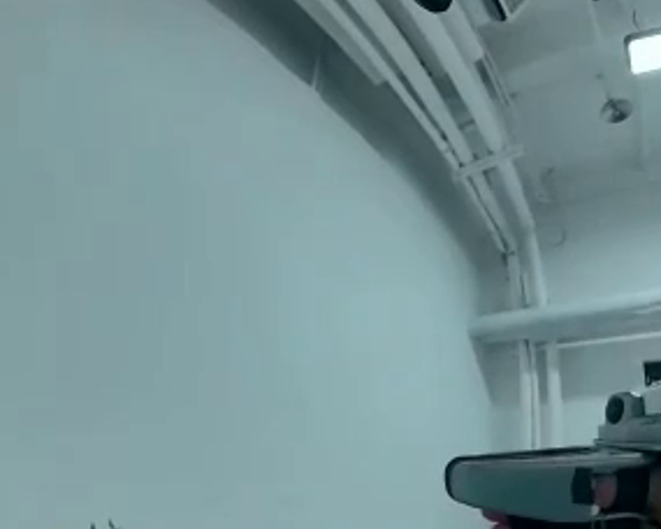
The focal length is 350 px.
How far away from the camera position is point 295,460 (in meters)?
0.860

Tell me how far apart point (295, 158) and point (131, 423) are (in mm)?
996

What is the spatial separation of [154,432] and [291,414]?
0.399 meters

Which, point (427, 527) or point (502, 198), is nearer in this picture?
point (427, 527)

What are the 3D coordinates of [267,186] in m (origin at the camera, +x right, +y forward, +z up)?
(-0.194, 1.128, 0.246)

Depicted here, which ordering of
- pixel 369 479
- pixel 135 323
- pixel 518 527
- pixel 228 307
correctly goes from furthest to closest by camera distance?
pixel 369 479, pixel 228 307, pixel 135 323, pixel 518 527

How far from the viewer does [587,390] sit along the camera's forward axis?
6.628 ft

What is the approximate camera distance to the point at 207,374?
2.500 ft

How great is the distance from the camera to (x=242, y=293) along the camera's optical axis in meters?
0.924

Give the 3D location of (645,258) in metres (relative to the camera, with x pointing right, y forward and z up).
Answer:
(2.294, 2.094, 0.196)

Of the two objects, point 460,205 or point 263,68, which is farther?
point 460,205

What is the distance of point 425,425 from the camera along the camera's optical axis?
4.727ft

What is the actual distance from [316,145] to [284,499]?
4.119ft

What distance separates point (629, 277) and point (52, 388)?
3.111m

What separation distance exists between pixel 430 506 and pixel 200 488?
3.829ft

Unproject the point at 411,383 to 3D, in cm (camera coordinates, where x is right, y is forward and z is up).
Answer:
(36.1, 145.2, -51.7)

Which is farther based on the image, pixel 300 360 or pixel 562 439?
pixel 562 439

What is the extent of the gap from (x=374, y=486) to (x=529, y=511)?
1.155 m

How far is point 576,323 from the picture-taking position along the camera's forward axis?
194.1 centimetres

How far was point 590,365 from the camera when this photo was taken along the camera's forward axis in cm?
209.9

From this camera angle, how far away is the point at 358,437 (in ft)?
3.554

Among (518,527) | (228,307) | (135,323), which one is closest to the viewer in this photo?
(518,527)

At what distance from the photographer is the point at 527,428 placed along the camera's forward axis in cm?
199.2
